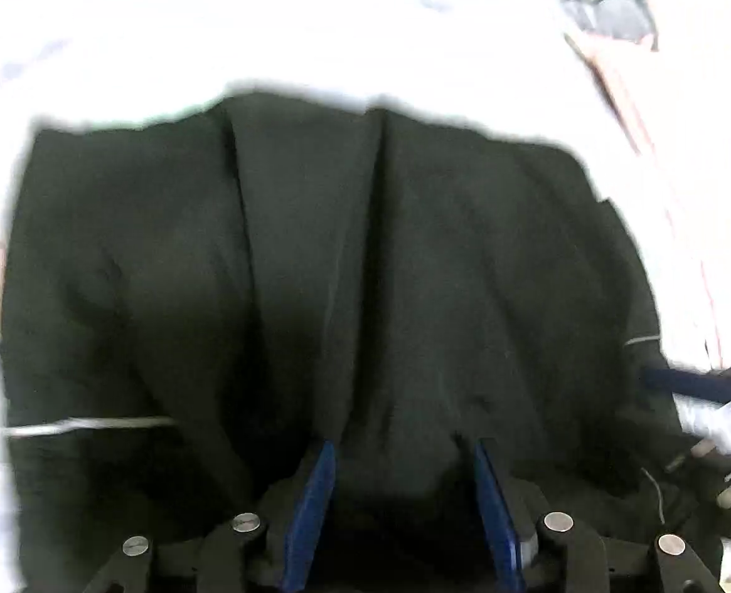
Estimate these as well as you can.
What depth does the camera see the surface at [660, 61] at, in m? 0.534
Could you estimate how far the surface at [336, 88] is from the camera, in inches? 12.7
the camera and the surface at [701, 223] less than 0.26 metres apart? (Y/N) N
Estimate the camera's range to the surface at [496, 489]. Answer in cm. 8.4
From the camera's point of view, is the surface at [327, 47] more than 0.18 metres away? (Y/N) Y
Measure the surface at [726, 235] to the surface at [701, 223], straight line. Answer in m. 0.063
